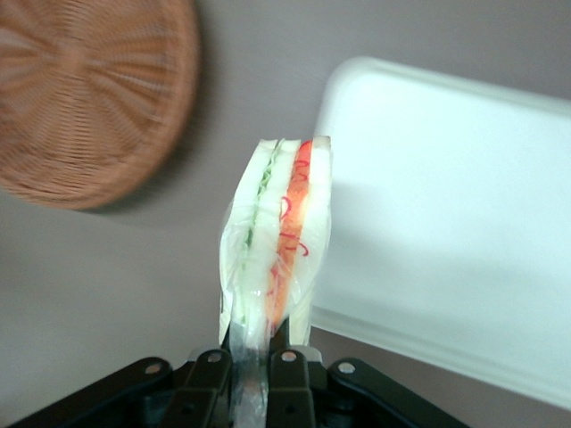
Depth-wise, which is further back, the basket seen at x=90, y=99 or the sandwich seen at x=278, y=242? The basket.
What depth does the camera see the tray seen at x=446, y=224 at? About 32.7 cm.
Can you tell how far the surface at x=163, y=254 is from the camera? About 38.8 cm.
